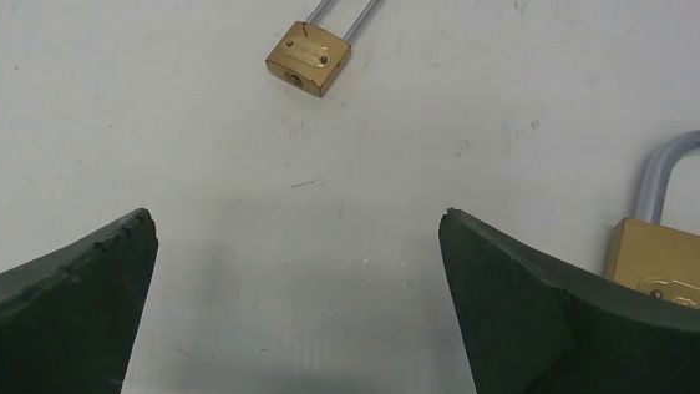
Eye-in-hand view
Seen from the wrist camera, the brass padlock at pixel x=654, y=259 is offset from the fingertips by 117 millimetres right.
